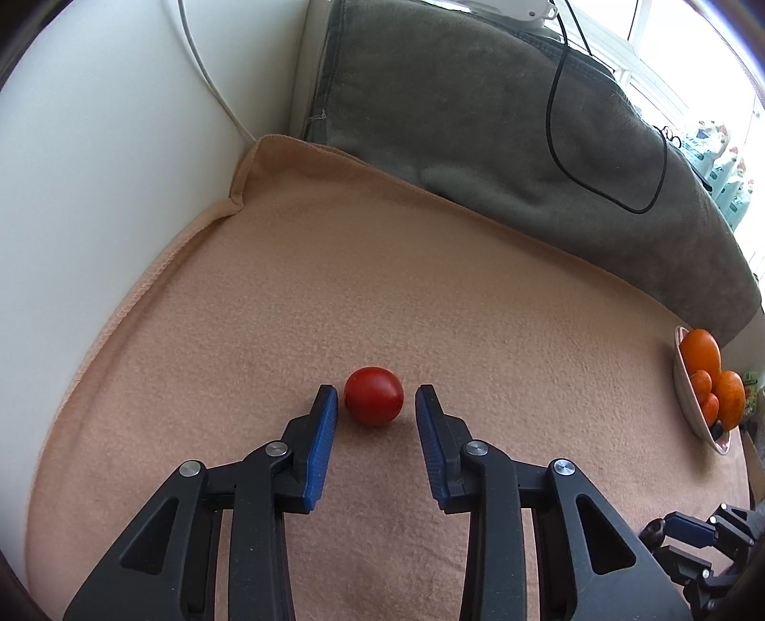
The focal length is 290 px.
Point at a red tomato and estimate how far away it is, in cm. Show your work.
Pixel: (373, 389)
Edge pixels: (344, 396), (403, 396)
Span in pixels = 403 − 344 = 59 px
True span ≈ 2.4 cm
Depth = focal length × true span ÷ span in pixels = 290 × 2.4 ÷ 59 = 11.8 cm
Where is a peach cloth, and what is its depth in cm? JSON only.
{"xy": [335, 268], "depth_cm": 17.7}
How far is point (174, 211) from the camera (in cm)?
13.8
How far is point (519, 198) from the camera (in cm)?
23.2
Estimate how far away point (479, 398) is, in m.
0.142
